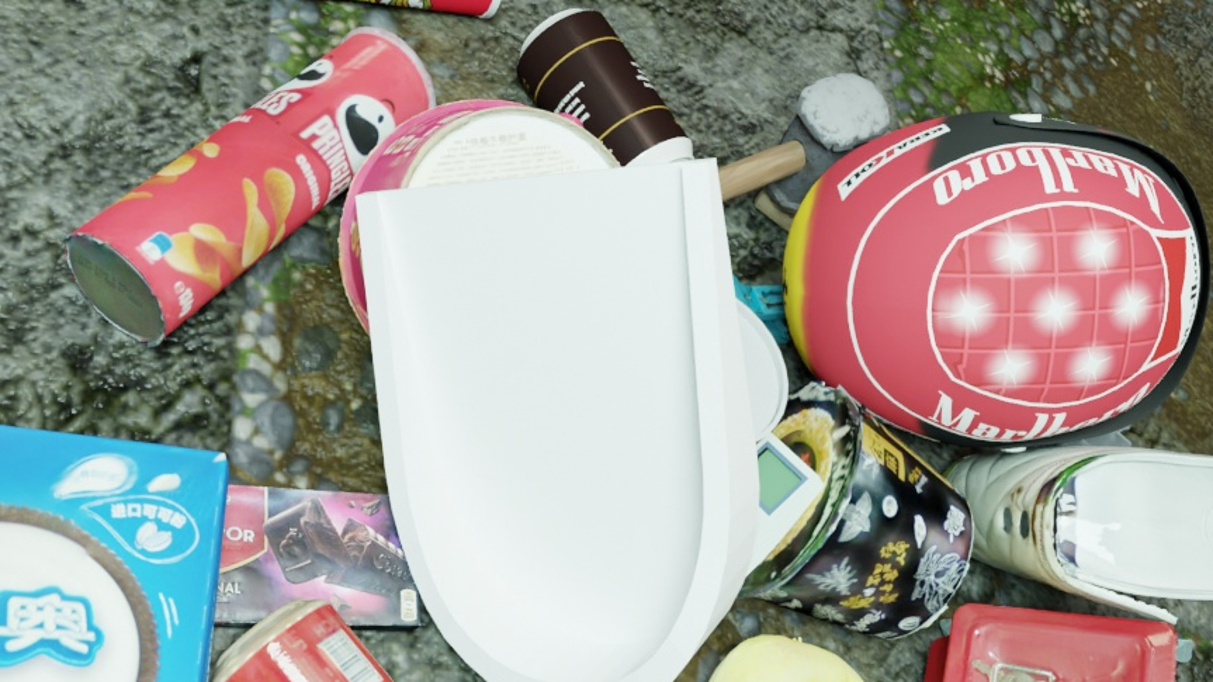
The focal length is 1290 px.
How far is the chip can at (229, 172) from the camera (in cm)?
72.0
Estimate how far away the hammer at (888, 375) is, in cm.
93.4
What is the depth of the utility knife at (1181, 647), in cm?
87.1
